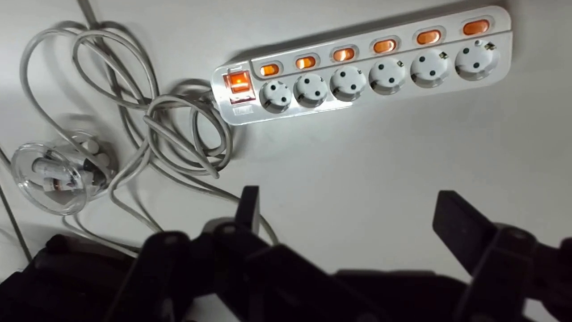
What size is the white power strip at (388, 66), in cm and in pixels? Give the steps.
Actual span ≈ 31.5 cm
Edge pixels: (217, 104), (511, 40)
Span in pixels = sqrt((511 - 217)^2 + (104 - 40)^2) = 301 px
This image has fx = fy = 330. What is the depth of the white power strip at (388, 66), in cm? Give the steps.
Depth = focal length * actual span / span in pixels = 330 * 31.5 / 301 = 34.5 cm
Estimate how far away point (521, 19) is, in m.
0.338
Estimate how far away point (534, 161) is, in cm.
40.0
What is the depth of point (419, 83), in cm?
35.4
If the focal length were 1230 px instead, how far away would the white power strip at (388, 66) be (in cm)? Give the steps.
Depth = focal length * actual span / span in pixels = 1230 * 31.5 / 301 = 128.7 cm
